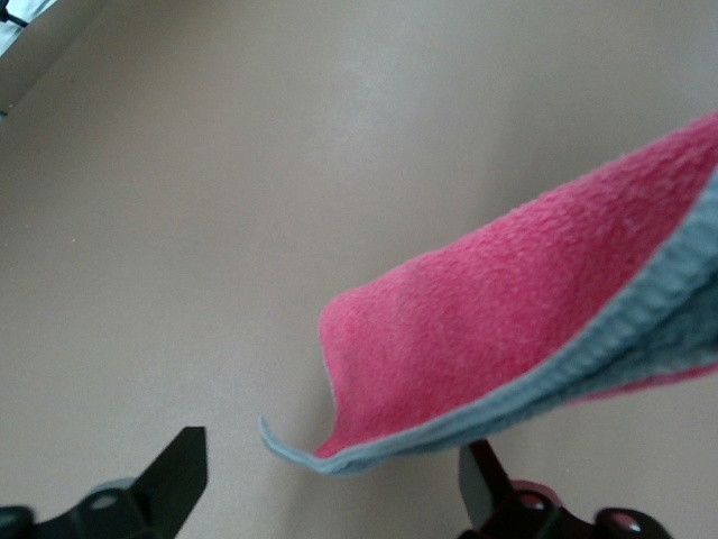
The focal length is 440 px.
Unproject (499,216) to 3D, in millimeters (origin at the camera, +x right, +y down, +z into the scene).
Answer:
(142, -60, 449)

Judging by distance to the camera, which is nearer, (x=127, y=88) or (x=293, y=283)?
(x=293, y=283)

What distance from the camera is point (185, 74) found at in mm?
445

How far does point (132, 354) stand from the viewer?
35.2 cm

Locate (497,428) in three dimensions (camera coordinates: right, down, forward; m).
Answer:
(0.042, 0.048, 0.134)

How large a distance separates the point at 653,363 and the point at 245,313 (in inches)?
12.65

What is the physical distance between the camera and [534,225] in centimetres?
14.0

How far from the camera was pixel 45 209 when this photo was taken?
0.38 m

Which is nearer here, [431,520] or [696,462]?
[431,520]

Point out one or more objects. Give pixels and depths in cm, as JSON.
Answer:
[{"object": "towel", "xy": [505, 326], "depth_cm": 14.0}, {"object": "bare table", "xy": [223, 168], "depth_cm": 41.7}]

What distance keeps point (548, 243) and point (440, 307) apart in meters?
0.05

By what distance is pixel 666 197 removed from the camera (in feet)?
0.34

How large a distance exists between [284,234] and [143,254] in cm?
12.4

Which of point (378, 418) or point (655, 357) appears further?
point (378, 418)

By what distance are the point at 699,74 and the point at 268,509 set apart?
0.72 meters

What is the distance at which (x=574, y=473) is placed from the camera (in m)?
0.38

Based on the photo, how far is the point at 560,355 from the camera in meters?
0.12

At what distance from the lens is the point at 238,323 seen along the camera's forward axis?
1.223 feet
